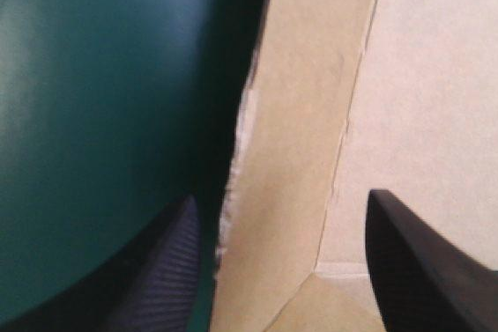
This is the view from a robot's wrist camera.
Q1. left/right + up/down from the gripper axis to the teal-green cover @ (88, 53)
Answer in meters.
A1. It's 0.077 m to the left and 0.031 m up in the gripper's frame.

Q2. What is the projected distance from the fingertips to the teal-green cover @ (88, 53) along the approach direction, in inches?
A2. 2.8 in forward.

